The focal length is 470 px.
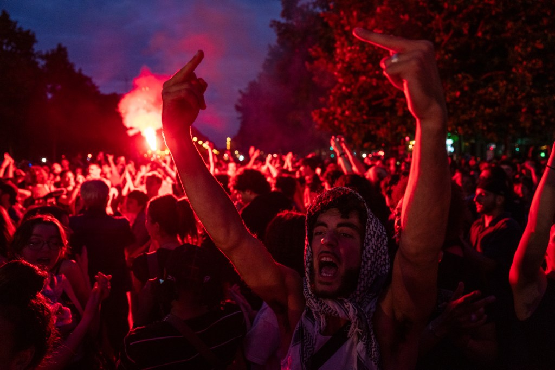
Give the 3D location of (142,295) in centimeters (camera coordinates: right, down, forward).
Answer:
(-94, 77, 329)

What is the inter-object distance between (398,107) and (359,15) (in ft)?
12.5

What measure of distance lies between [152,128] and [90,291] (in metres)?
8.69

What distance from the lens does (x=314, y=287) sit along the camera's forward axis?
2191 millimetres

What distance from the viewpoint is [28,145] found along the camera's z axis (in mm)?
47750

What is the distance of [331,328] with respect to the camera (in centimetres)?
224

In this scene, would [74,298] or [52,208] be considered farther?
[52,208]

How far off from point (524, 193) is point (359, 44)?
9.75 meters

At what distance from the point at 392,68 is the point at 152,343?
209 centimetres

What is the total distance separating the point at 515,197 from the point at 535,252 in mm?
7422

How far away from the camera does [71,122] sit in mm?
53875

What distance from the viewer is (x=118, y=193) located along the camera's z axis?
30.2ft

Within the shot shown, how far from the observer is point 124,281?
5.77m

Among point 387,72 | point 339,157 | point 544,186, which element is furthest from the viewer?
point 339,157

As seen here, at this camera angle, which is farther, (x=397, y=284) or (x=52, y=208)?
(x=52, y=208)

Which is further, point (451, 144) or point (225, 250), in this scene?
point (451, 144)

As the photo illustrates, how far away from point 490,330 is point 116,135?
6257 cm

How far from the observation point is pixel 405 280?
6.30ft

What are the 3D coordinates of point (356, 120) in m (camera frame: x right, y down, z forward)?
(3.04, -2.50, 18.31)

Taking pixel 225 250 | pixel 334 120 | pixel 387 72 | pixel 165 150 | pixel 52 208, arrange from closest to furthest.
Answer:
1. pixel 387 72
2. pixel 225 250
3. pixel 52 208
4. pixel 165 150
5. pixel 334 120

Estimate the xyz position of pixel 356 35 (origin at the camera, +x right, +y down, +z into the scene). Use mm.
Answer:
(305, -574, 1823)

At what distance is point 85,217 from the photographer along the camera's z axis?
5578 millimetres

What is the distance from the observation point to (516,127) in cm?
1795
